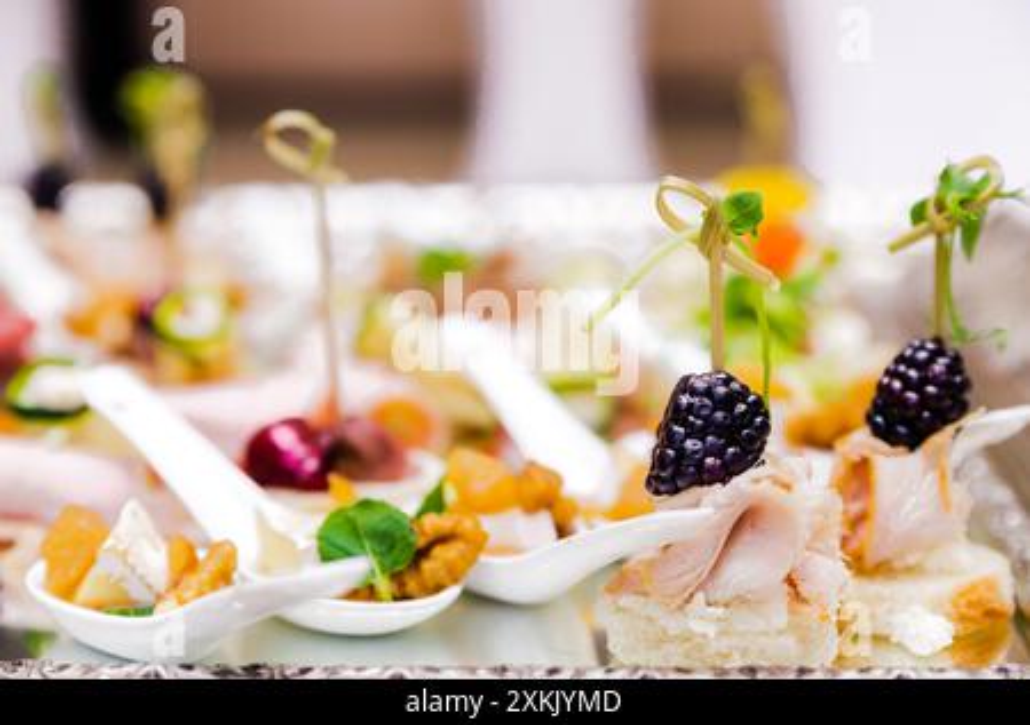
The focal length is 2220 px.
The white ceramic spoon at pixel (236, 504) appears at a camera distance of 48.3 centimetres.
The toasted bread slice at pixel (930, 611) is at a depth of 45.9 centimetres.
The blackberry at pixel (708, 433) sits 42.3 centimetres from the camera.
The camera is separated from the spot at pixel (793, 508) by 42.9 centimetres.
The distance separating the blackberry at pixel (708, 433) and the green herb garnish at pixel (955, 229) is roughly 7.6 centimetres.
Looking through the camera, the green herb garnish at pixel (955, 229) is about 45.7 centimetres away.
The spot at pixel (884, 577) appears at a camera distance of 46.8 centimetres.
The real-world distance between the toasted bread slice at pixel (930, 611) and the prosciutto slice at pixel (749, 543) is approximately 5.1 centimetres.
